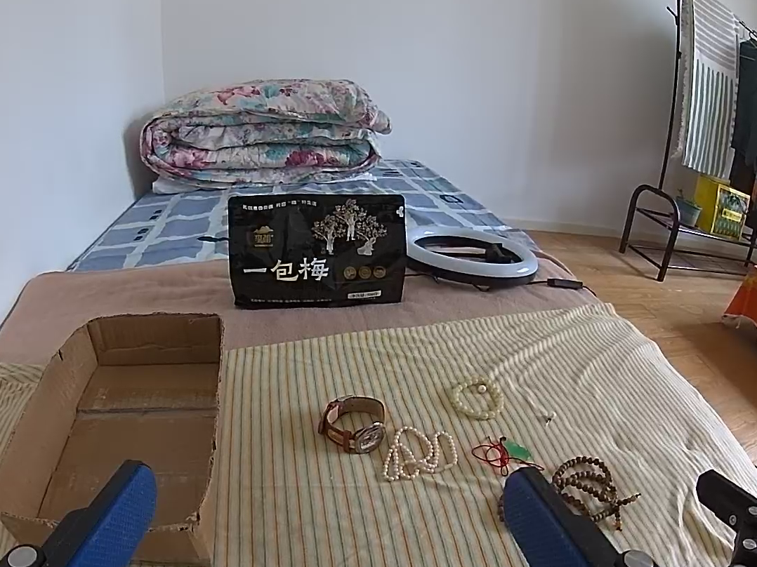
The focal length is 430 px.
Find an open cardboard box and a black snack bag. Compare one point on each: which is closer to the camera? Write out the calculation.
Open cardboard box: at (128, 423), depth: about 38.5 cm
Black snack bag: at (317, 252), depth: about 56.6 cm
Comparison: 38.5 < 56.6
Closer to the camera: open cardboard box
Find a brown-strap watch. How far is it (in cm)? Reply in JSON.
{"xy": [354, 424], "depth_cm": 40.4}
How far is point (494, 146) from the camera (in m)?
1.687
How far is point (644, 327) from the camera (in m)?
1.197
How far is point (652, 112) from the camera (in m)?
1.561
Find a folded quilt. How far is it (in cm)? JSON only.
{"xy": [261, 128], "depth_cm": 115.0}
